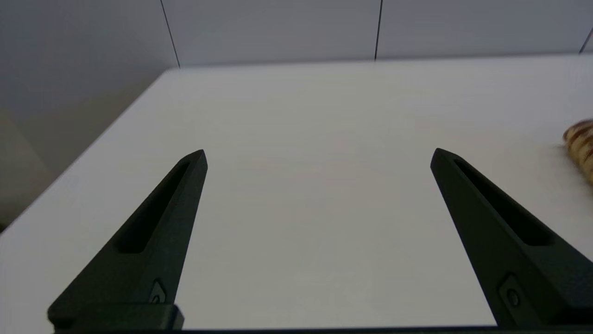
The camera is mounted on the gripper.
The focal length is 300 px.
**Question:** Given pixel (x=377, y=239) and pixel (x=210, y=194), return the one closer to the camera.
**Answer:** Pixel (x=377, y=239).

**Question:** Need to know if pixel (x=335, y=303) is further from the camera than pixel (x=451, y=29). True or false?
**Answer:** False.

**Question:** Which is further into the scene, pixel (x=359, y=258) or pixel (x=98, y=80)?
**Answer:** Pixel (x=98, y=80).

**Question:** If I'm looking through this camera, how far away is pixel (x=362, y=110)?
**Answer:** 437 millimeters.

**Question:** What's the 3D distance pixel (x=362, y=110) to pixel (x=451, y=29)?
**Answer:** 298 millimeters.

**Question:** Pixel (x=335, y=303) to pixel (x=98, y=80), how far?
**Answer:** 678 millimeters.

